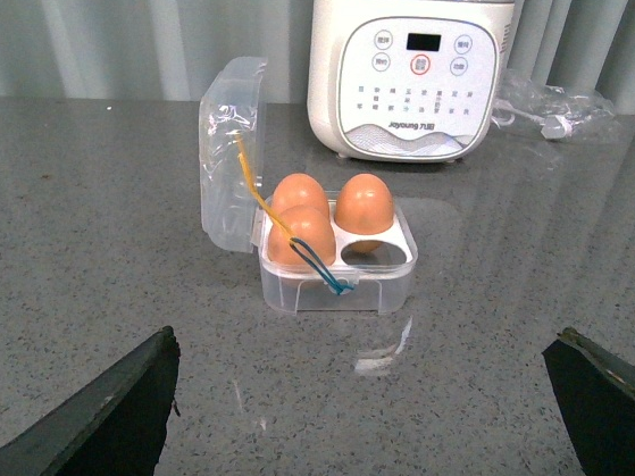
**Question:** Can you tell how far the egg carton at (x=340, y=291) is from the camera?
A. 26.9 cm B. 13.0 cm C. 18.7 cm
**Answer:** A. 26.9 cm

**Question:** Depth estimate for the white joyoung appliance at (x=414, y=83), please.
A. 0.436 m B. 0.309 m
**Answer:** A. 0.436 m

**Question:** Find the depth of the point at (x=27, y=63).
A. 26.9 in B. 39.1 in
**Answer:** A. 26.9 in

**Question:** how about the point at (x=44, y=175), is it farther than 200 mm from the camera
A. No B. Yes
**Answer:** B. Yes

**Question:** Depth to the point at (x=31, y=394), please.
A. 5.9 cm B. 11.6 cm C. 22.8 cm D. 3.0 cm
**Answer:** C. 22.8 cm

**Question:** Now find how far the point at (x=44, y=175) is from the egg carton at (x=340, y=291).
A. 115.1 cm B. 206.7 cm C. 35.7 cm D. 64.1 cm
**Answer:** C. 35.7 cm

